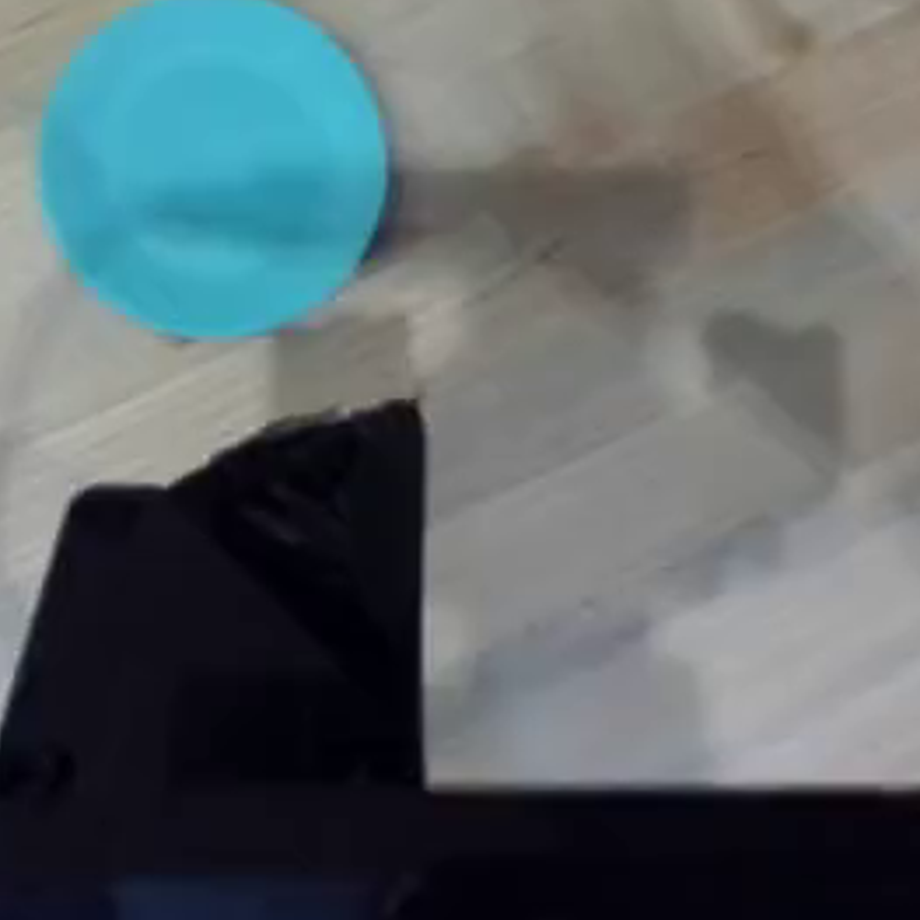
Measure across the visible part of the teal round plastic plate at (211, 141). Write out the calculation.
Actual span ≈ 11.4 cm
Edge pixels: (40, 164), (386, 164)
Span in pixels = 386 - 40 = 346 px
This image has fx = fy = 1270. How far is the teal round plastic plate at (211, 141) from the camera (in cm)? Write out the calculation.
Distance = focal length × actual span / span in pixels = 1270 × 11.4 / 346 = 41.8 cm
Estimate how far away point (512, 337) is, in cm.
43.3
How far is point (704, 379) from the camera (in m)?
0.436
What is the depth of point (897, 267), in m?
0.437
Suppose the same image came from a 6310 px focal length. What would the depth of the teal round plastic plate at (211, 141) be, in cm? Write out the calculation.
Distance = focal length × actual span / span in pixels = 6310 × 11.4 / 346 = 207.9 cm
